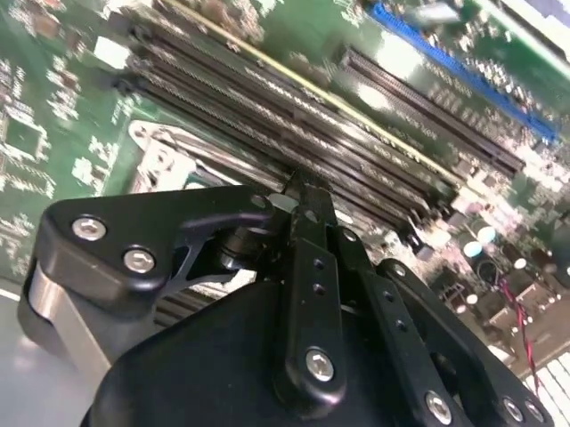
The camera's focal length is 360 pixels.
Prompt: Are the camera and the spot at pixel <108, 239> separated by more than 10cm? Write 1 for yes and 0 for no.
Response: 0

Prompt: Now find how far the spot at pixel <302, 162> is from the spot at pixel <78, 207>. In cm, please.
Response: Best guess: 9.9cm.

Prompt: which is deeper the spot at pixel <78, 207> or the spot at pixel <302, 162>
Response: That would be the spot at pixel <302, 162>.

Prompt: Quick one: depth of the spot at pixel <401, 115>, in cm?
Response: Looks like 14.6cm.

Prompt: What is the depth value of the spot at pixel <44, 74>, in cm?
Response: Around 14.2cm.

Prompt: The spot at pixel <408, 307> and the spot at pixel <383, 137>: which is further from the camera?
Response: The spot at pixel <383, 137> is the farther one.

